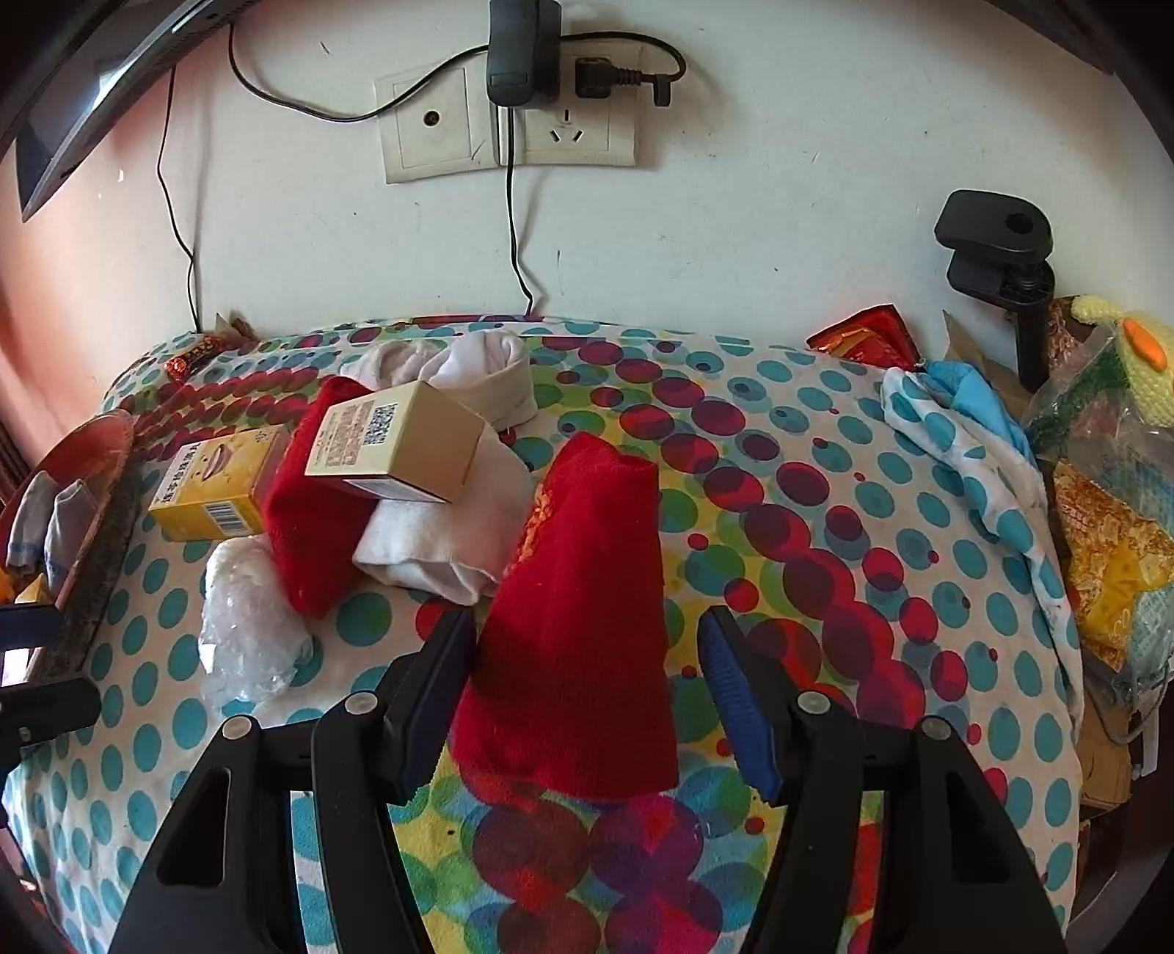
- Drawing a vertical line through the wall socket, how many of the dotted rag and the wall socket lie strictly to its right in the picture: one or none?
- One.
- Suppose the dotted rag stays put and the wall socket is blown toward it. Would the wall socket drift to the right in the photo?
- Yes.
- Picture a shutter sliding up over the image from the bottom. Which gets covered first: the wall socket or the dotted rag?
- The dotted rag.
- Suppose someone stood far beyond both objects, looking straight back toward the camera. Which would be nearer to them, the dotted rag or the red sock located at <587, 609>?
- The dotted rag.
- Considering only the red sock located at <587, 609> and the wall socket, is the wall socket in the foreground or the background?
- The background.
